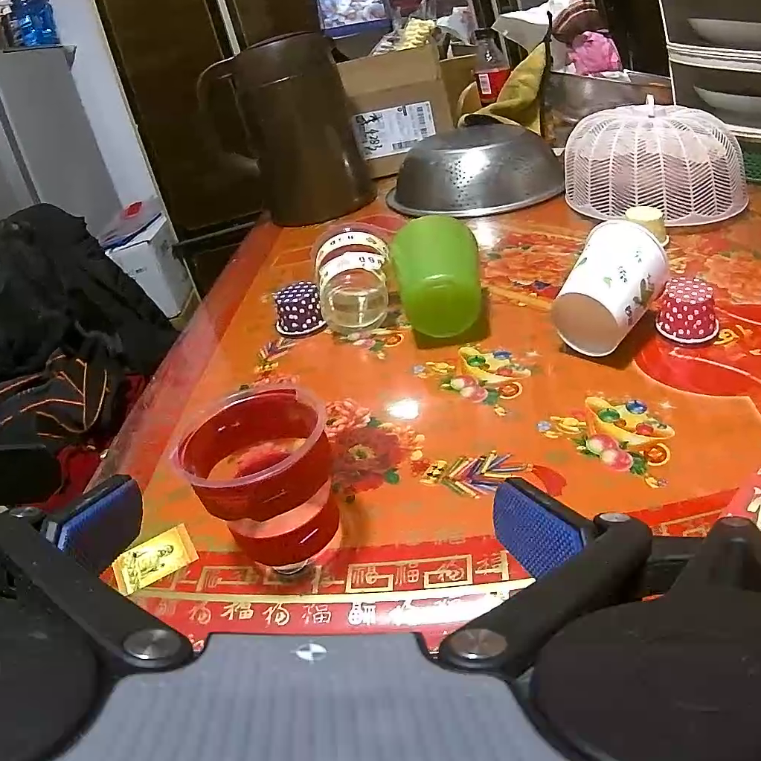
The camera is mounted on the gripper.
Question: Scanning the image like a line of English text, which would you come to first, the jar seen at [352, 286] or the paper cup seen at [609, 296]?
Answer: The jar

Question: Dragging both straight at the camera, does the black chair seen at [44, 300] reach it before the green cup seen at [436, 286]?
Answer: No

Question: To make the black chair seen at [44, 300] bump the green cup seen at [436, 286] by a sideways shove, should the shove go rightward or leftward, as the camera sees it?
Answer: Rightward

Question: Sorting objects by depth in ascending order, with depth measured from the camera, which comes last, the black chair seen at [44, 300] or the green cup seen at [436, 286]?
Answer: The black chair

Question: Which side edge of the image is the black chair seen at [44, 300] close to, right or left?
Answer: Left

